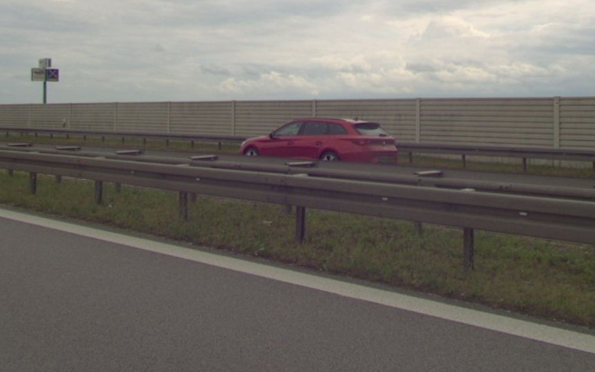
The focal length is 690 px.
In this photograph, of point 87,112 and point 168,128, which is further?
point 87,112

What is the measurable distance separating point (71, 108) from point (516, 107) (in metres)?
28.4

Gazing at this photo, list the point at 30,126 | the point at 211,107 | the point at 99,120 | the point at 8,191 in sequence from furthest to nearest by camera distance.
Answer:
the point at 30,126, the point at 99,120, the point at 211,107, the point at 8,191

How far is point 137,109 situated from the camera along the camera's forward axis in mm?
36308

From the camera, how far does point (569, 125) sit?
20186mm

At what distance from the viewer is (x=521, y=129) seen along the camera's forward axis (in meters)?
21.3

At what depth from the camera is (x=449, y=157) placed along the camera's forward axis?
14558 mm

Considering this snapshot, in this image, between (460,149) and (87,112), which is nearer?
(460,149)

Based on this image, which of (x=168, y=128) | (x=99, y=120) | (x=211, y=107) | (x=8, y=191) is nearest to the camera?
(x=8, y=191)

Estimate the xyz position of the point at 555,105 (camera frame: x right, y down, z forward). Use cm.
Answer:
(765, -234, 2026)

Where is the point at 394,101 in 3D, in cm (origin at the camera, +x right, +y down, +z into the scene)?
(348, -296, 2457)

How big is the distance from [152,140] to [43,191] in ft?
68.0

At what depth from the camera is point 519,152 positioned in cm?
1945

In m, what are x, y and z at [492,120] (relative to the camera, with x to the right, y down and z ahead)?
(6.24, -2.05, 21.91)

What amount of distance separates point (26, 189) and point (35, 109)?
3435 cm

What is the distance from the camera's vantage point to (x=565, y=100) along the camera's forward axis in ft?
66.2

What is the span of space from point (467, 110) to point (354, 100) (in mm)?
5280

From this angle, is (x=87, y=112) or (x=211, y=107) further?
(x=87, y=112)

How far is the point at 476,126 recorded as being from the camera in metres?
22.3

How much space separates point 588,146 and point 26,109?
120ft

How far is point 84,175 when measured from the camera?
9.67 m

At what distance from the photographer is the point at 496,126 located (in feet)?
71.6

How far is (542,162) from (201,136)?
16848 mm
